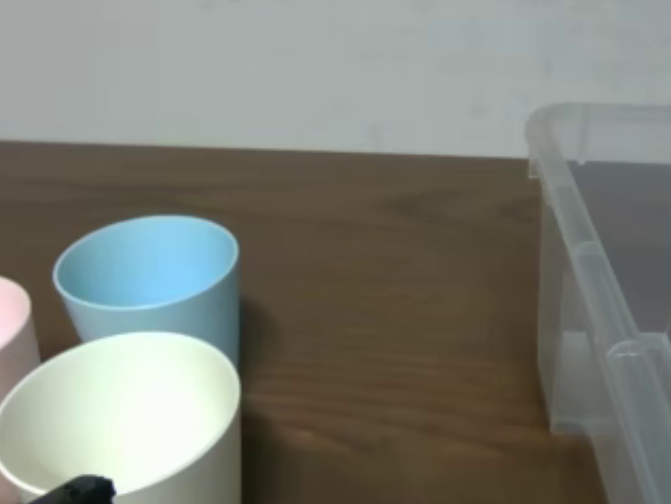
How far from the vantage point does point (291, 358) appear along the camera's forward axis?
0.381 meters

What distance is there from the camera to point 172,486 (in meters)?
0.214

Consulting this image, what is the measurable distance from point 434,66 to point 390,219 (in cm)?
13.7

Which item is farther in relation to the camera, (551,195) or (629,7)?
(629,7)

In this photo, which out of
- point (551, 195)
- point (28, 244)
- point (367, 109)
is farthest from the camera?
point (367, 109)

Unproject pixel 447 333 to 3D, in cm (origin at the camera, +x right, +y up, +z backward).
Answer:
(6.5, -4.7, -39.1)

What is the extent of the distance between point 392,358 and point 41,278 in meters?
0.237

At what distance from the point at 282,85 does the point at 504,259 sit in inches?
9.76

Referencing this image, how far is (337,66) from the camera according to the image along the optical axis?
56.7 centimetres

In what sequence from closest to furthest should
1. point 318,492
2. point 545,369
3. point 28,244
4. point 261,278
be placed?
point 318,492
point 545,369
point 261,278
point 28,244

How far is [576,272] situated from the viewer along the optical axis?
202 millimetres

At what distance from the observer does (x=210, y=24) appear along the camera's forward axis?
56.8 cm

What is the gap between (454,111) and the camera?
57.0 centimetres

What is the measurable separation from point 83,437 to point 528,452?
0.622 ft

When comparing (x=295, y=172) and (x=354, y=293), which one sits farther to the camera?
(x=295, y=172)

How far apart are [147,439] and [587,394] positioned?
0.189m

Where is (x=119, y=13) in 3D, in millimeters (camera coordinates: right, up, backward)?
(-168, 189, -576)

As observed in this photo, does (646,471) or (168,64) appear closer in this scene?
(646,471)

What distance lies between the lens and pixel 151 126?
625 millimetres

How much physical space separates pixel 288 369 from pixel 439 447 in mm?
95

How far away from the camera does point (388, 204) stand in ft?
1.749

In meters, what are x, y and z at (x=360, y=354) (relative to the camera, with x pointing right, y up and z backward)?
(0.015, -0.057, -0.381)

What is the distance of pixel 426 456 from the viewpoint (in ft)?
1.030
